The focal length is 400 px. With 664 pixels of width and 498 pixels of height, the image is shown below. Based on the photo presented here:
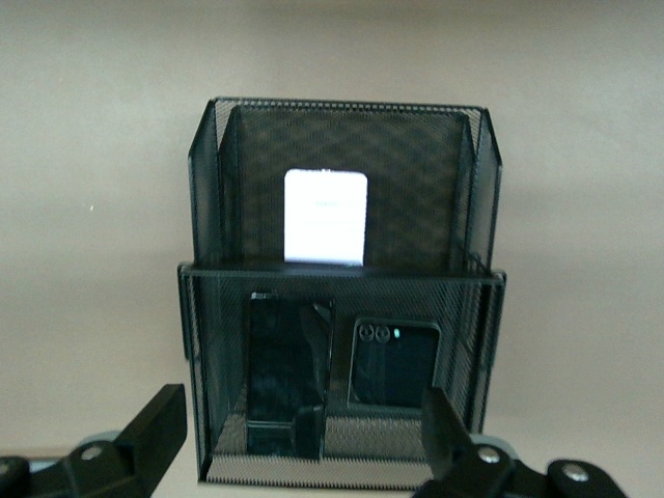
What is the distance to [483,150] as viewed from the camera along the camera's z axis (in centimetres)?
34.6

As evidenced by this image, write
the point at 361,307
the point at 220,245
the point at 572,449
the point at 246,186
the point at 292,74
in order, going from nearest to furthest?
the point at 361,307 → the point at 220,245 → the point at 292,74 → the point at 246,186 → the point at 572,449

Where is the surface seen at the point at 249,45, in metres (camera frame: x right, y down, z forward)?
(-0.087, -0.209, 0.406)

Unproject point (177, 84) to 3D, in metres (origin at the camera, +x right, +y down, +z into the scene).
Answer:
(-0.164, -0.173, 0.416)

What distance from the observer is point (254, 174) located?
1.431 ft

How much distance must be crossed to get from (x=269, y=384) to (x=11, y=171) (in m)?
0.374

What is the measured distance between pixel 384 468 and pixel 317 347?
0.137 metres

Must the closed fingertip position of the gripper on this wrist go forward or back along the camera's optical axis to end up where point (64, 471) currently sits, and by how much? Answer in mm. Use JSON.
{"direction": "back", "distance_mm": 64}

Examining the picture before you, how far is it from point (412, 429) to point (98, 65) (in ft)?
1.653

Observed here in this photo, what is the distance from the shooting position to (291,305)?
1.097 ft

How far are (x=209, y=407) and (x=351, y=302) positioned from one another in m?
0.166

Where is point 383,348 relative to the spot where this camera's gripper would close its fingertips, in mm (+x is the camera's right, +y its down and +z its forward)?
(52, 22, 172)

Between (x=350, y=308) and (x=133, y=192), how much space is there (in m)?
0.283

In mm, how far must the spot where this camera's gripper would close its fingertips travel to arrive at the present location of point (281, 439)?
233

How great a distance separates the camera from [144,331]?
0.486m

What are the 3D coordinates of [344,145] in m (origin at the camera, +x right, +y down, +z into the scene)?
(0.011, -0.111, 0.427)

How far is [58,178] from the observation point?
0.441 metres

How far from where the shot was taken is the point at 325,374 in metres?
0.344

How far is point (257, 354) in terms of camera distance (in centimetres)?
34.1

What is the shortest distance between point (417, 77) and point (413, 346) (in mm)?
270

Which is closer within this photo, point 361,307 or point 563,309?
point 361,307

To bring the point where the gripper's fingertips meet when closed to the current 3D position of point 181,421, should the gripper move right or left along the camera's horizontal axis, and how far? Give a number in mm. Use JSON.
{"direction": "left", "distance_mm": 45}

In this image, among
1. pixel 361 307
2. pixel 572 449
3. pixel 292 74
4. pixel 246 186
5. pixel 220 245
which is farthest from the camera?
pixel 572 449

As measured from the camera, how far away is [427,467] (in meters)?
0.372

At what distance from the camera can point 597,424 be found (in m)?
0.511

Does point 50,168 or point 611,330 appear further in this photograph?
point 611,330

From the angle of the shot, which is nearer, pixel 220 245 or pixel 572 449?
pixel 220 245
